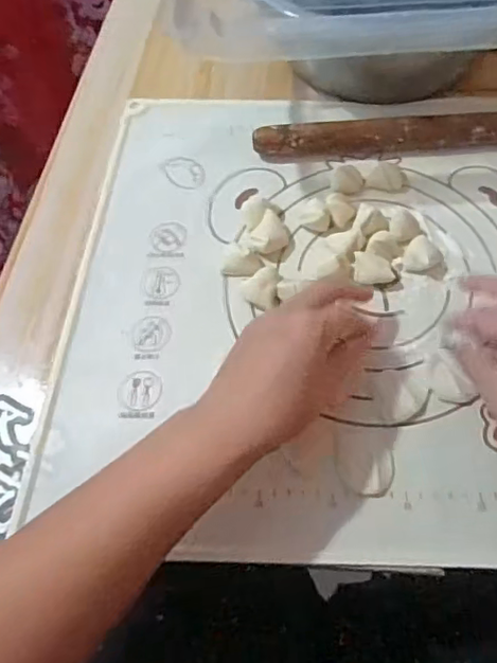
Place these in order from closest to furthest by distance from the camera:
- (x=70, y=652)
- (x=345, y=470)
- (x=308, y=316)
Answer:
1. (x=70, y=652)
2. (x=308, y=316)
3. (x=345, y=470)

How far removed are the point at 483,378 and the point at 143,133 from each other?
384 millimetres

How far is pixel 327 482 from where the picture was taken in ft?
1.375

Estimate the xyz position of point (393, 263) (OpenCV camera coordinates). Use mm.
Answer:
(120, -57, 480)

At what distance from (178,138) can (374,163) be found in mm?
189

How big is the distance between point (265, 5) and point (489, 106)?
257mm

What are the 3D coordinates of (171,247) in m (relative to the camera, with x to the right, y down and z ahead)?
(-0.063, -0.074, 0.514)

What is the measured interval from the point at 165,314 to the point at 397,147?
24.9 cm

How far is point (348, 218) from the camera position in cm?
49.6

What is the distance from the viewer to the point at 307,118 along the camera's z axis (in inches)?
21.41

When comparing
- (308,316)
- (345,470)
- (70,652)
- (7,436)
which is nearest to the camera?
(70,652)

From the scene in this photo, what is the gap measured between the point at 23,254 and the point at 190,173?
0.157 meters

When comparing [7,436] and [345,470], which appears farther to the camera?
[7,436]

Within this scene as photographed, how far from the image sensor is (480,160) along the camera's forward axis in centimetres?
51.1

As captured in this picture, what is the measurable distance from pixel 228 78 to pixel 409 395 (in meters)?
0.365

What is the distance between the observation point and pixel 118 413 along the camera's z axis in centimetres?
45.9

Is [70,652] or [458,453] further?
[458,453]

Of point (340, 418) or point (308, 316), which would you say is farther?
point (340, 418)

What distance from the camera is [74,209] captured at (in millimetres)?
543

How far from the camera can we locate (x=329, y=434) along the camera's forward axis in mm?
423

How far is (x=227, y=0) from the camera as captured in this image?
46.9cm

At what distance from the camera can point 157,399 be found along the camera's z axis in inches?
18.20

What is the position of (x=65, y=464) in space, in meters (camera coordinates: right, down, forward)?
(-0.121, 0.084, 0.449)
